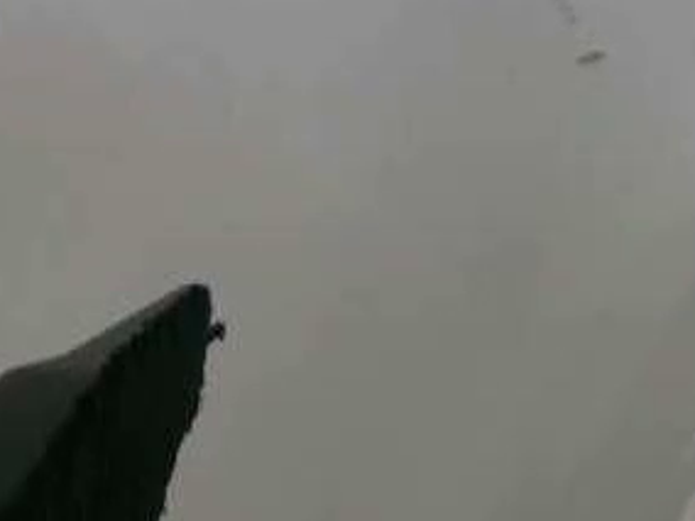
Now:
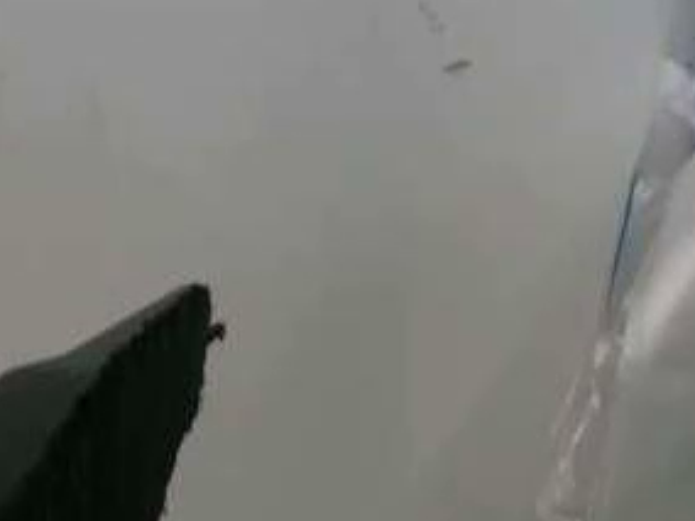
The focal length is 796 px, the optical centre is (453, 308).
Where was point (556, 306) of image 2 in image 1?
[690, 323]
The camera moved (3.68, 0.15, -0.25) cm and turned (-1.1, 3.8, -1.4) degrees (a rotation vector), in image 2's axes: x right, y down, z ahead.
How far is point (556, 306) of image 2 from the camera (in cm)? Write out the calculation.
Match in image 1: (690, 323)
Lens distortion: small
With the camera's turn undone = (690, 323) rotated by (1.1, -3.8, 1.4) degrees = (633, 313)
Parallax in x = 633 - 556 = 77 px
Pixels from centre = 633 - 453 = 180 px
Depth = (focal length * move right - pixels from centre * move ahead) / parallax = (796 * 3.68 - 180 * (-0.25)) / 77 = (2929.28 - (-45)) / 77 = 2974.28 / 77 = 38.6 cm
